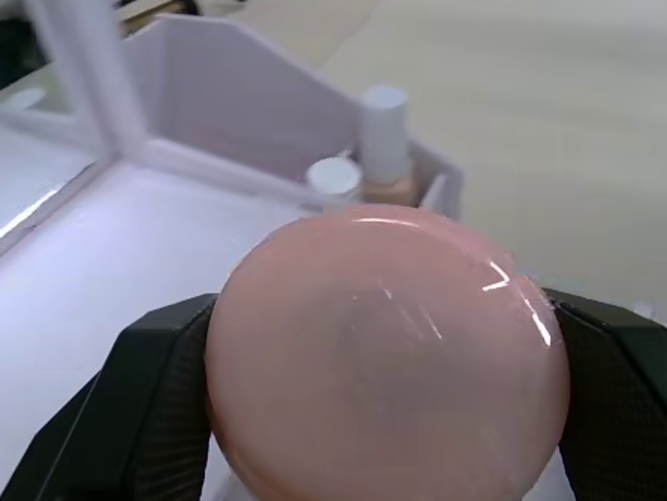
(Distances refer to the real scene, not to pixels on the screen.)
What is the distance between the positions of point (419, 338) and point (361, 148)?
0.233 meters

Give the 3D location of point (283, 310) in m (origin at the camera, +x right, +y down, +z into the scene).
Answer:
(-0.008, 0.009, 0.088)

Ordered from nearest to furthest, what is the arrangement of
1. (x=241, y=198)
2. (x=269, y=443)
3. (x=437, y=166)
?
1. (x=269, y=443)
2. (x=241, y=198)
3. (x=437, y=166)

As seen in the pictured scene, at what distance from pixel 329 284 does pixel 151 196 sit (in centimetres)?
17.7

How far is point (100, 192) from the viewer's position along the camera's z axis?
251 millimetres

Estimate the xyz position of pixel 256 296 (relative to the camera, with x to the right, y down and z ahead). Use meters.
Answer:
(-0.012, 0.007, 0.089)

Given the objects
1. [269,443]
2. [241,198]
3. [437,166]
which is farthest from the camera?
[437,166]

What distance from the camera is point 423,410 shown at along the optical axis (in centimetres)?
8.1

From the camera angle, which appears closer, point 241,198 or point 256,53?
point 241,198

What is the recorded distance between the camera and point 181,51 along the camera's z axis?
351 millimetres

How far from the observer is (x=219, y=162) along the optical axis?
0.248m

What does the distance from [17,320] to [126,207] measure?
0.206 ft

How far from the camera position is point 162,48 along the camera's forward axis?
1.143 feet

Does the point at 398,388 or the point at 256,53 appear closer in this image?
the point at 398,388

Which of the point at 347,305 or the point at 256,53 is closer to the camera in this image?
the point at 347,305

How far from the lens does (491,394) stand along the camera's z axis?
0.082 meters

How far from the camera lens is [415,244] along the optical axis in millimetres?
94

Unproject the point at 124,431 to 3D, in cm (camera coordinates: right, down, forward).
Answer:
(-2.3, 2.0, 6.4)

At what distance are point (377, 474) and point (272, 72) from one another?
0.964 feet

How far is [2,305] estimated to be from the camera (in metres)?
0.210

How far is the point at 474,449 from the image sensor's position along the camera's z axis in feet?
0.260

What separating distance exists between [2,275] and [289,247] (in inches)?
6.82

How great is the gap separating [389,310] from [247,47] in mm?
283
